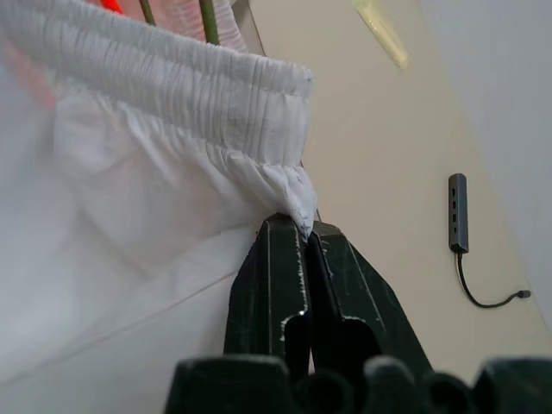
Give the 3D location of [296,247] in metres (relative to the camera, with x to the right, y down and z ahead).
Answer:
(0.005, 0.009, 0.071)

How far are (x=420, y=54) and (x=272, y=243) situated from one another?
59.0 cm

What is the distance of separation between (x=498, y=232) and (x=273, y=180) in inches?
22.28

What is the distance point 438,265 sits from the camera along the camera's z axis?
40.1 cm

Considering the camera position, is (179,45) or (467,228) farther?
(467,228)

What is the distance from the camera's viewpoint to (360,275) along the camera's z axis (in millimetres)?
66

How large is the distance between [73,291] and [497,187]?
0.579 m

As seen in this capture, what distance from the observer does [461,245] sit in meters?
0.413

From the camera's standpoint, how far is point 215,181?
100 millimetres

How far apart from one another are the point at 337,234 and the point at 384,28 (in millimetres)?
534

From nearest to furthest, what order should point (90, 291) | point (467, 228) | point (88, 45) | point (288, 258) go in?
point (288, 258) < point (88, 45) < point (90, 291) < point (467, 228)

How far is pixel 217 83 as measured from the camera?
87 mm

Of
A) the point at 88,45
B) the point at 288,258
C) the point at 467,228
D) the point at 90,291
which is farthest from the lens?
the point at 467,228

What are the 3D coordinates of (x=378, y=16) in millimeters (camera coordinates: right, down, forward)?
(161, -285, 510)

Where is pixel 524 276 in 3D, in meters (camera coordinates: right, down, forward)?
(0.385, 0.108, 0.511)

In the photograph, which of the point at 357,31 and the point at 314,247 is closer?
the point at 314,247

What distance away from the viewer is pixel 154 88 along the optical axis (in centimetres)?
9.5

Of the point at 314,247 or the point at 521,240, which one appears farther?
the point at 521,240

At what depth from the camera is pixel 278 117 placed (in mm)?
82

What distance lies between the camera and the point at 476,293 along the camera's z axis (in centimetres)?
42.9

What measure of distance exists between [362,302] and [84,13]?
10.7cm

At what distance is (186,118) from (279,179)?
34 mm

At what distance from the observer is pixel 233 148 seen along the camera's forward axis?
0.297 ft
